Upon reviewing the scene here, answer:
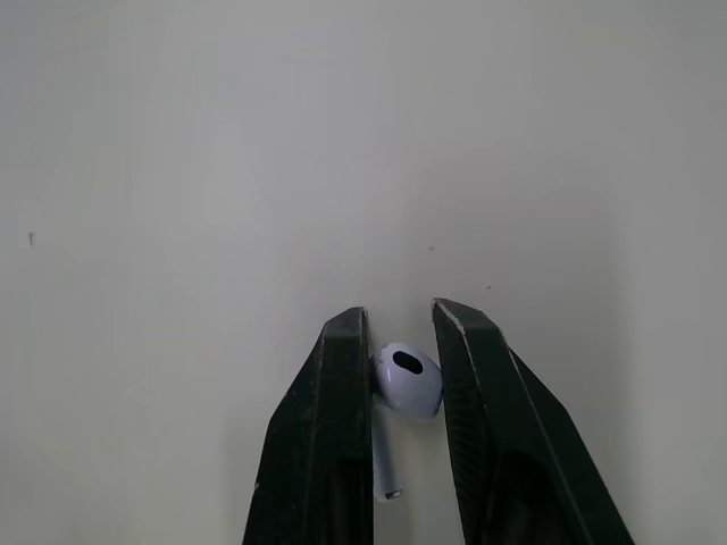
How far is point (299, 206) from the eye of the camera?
0.106 m

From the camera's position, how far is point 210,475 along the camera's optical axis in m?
0.102

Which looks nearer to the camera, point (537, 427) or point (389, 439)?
point (537, 427)

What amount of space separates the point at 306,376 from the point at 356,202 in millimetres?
48

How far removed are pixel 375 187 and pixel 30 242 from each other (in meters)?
0.087

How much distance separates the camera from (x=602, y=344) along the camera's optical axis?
0.105 m

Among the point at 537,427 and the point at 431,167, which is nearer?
the point at 537,427

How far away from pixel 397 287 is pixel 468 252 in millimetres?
19

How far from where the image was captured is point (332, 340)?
0.259ft

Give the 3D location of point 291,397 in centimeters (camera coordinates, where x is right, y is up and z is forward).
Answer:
(-1.2, -2.0, 7.0)

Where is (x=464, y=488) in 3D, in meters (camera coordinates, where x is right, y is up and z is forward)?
(0.017, -0.036, 0.074)

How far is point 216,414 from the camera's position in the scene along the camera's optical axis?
0.339 feet

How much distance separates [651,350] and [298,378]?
86mm

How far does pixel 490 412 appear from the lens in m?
0.063

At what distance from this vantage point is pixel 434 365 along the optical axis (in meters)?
0.093

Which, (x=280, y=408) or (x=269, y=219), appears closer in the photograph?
(x=280, y=408)

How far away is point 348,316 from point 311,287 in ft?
0.055

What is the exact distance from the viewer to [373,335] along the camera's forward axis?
10.4 cm

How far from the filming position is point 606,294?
0.106 metres

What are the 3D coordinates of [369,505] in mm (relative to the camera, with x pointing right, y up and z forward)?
(1, -34, 65)

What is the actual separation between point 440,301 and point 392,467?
0.122 ft
